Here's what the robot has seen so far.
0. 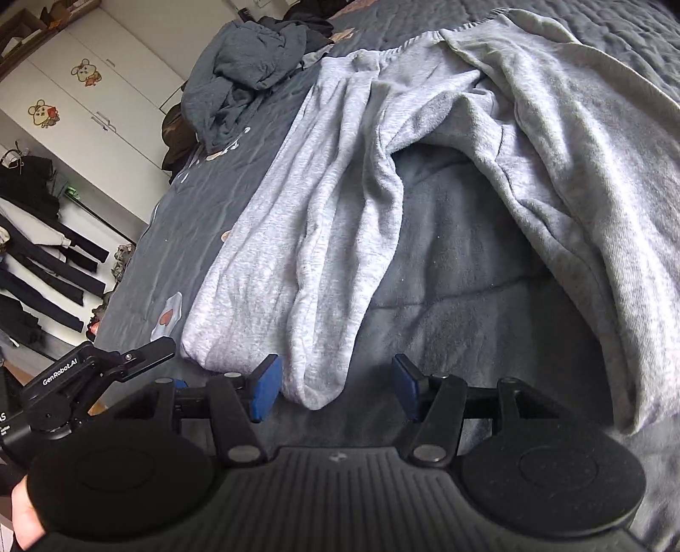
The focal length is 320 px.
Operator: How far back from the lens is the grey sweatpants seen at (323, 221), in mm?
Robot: 235 mm.
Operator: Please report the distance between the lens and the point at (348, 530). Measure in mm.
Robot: 39 mm.
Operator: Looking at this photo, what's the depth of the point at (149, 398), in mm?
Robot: 74 mm.
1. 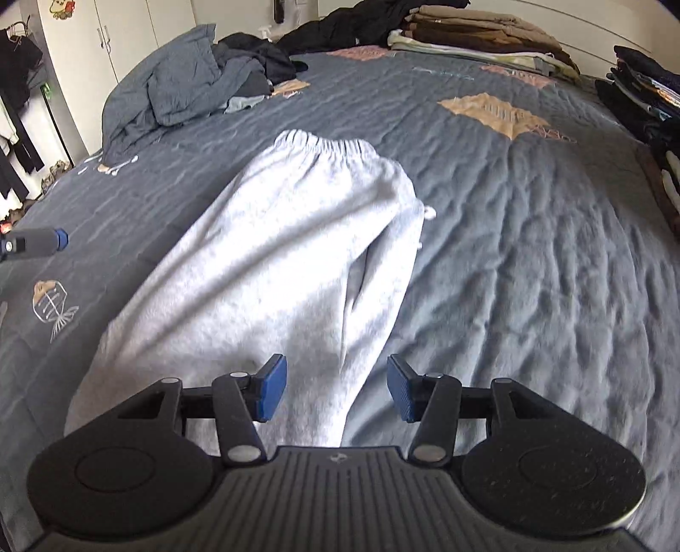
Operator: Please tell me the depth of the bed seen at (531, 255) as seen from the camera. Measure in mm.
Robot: 248 mm.
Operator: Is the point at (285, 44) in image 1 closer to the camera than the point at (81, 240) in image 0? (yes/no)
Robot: Yes.
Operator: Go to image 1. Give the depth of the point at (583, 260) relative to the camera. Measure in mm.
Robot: 232 mm.
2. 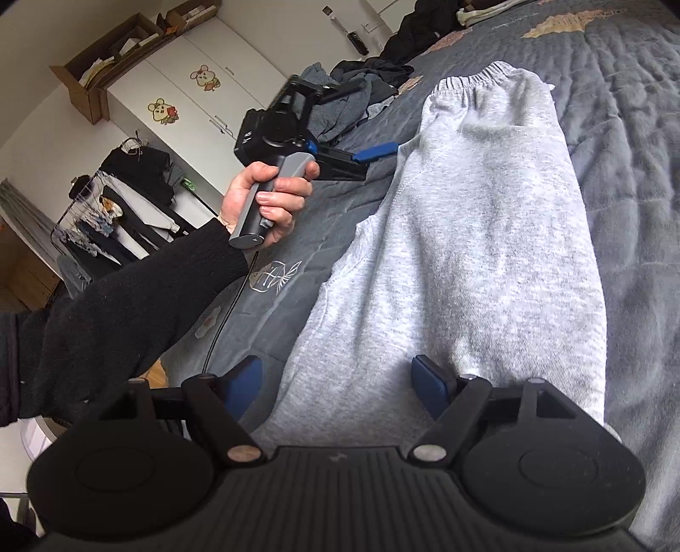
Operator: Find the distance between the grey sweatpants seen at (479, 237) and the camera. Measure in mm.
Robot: 161 mm.
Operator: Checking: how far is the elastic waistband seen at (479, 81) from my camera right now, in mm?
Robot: 300 mm.
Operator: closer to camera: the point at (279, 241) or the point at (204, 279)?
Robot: The point at (204, 279).
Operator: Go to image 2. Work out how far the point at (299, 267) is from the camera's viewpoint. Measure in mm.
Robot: 409 mm.
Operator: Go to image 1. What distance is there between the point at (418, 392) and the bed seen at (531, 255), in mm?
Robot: 222 mm.
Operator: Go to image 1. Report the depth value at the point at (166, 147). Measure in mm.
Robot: 495 mm.
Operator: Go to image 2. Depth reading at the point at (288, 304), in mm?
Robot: 360 mm.
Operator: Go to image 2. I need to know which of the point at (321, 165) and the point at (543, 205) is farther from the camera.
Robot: The point at (321, 165).
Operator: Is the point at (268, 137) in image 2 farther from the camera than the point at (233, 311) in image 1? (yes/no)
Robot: Yes.
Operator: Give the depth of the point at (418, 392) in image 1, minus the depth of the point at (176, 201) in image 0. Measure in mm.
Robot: -496 mm.
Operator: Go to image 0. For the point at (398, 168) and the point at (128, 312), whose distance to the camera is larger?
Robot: The point at (128, 312).
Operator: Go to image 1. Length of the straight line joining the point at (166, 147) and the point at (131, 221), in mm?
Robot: 232 mm.
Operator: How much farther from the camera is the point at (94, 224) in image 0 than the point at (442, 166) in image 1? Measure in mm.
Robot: 1378 mm.
